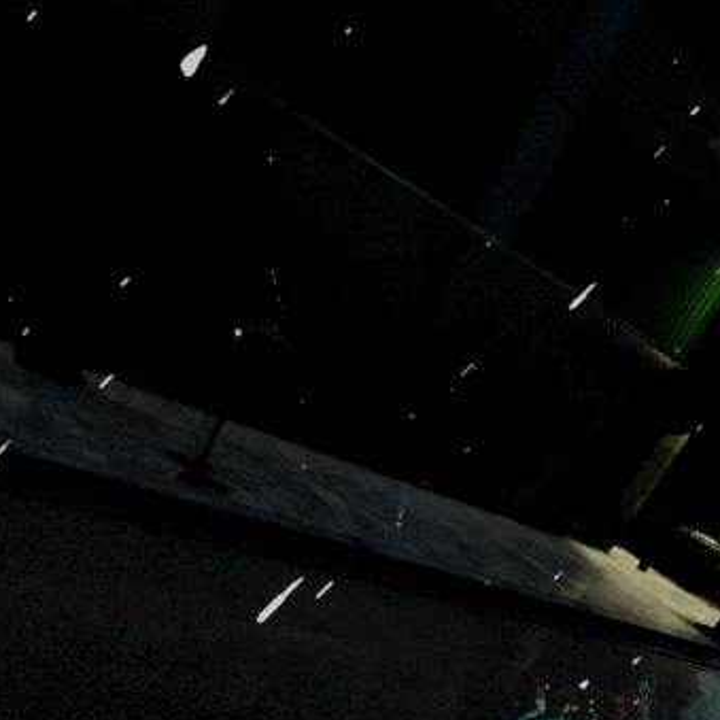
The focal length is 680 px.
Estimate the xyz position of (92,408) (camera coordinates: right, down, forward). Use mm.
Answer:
(-3710, 733, 9012)

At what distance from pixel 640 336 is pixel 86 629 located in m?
14.2

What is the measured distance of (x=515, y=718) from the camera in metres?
7.04

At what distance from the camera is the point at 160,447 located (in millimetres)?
8898

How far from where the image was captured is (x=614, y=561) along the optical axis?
17682mm

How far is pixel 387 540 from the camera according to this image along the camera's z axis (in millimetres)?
9930

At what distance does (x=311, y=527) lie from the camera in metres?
8.73

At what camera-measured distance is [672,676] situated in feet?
37.6

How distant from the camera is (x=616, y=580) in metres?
15.5

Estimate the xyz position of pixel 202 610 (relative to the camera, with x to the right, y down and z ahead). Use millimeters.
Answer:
(-1480, 2385, 5951)

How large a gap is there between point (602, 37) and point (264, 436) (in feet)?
29.6

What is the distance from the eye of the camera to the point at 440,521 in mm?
12675

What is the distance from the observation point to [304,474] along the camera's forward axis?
11132 mm

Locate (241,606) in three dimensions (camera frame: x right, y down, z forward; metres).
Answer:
(-1.20, 2.50, 6.39)
